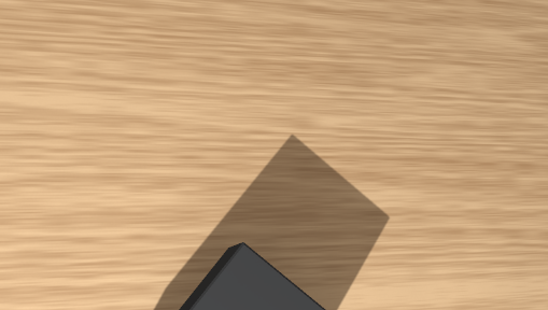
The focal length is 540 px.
If I'm looking through this camera, how far away is the surface at (536, 138)?
29.3 centimeters

how far away is the surface at (139, 156) from the camera in this shot
24.2 centimeters

How far off is the surface at (205, 11) from whoever took this picture?
26.5 centimeters

How far off is the surface at (139, 156) from the surface at (208, 57)?
5.8 centimeters

Who's closer to the camera, the surface at (180, 271) or the surface at (420, 150)?
The surface at (180, 271)

